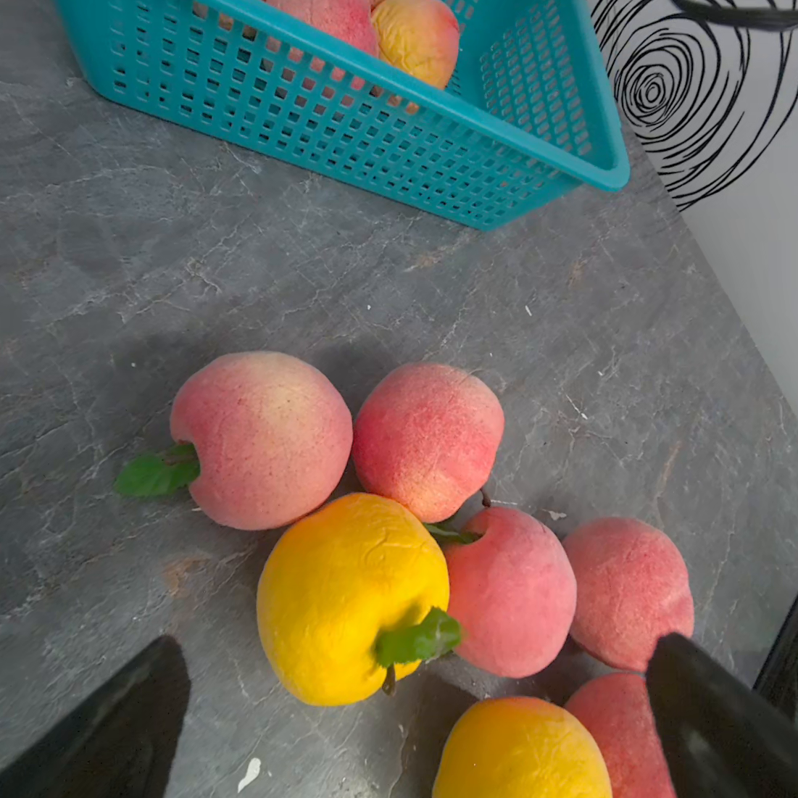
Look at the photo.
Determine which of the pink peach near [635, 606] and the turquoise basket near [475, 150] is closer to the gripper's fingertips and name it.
the pink peach
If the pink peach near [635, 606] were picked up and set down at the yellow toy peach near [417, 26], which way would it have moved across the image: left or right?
left
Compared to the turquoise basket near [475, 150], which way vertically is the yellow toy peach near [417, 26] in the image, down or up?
up
